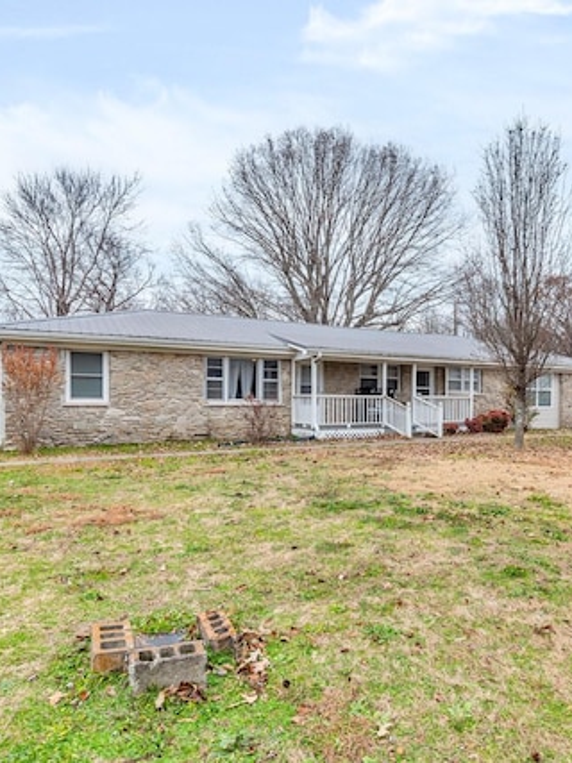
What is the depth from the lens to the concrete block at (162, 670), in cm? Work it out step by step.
Edge pixels: (127, 671), (207, 662)
Physical size across the line of sight ≈ 38.4 cm
Size in the image = √((207 − 127)² + (671 − 662)²) = 81 px
Focal length ≈ 560 px
Depth = focal length × physical size / size in the image = 560 × 38.4 / 81 = 265.5 cm
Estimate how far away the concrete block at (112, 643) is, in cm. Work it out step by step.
Edge pixels: (111, 621), (111, 672)
Physical size across the line of sight ≈ 26.1 cm
Size in the image = 672 − 621 = 51 px
Depth = focal length × physical size / size in the image = 560 × 26.1 / 51 = 286.6 cm
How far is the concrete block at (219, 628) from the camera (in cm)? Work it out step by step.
Edge pixels: (197, 630), (236, 630)
Physical size across the line of sight ≈ 21.5 cm
Size in the image = 236 − 197 = 39 px
Depth = focal length × physical size / size in the image = 560 × 21.5 / 39 = 308.7 cm
